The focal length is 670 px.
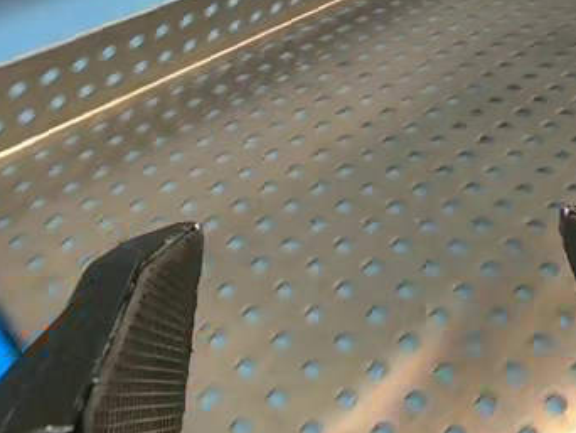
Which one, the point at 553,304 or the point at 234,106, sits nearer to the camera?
the point at 553,304

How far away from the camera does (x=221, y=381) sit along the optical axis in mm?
215

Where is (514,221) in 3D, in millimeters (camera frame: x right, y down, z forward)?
(88, 2, 257)

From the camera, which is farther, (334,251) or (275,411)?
(334,251)

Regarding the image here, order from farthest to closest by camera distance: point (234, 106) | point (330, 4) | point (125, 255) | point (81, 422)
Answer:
point (330, 4) > point (234, 106) > point (125, 255) > point (81, 422)

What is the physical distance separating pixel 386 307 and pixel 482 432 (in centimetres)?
5.2

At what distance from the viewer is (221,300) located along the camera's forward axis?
23.9 centimetres

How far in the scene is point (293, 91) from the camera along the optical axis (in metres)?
0.326

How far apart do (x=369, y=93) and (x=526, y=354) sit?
15.4cm

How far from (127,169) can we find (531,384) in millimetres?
181

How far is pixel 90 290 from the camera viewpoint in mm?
79

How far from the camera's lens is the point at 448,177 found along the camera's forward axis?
10.89 inches

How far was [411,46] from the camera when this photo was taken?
0.351m

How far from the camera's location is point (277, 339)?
226 millimetres

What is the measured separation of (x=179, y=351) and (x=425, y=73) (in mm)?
271

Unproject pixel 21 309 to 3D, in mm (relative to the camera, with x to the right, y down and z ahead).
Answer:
(-93, 32, 242)

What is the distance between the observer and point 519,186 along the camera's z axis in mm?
271

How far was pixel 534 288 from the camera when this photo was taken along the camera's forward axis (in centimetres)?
23.2

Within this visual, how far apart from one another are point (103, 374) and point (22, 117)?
272mm

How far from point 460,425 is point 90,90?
9.04 inches

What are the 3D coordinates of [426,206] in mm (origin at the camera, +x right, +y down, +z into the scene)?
(55, -4, 265)

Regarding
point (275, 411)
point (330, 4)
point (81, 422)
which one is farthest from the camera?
point (330, 4)

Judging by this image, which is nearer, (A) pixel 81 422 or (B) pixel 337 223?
(A) pixel 81 422
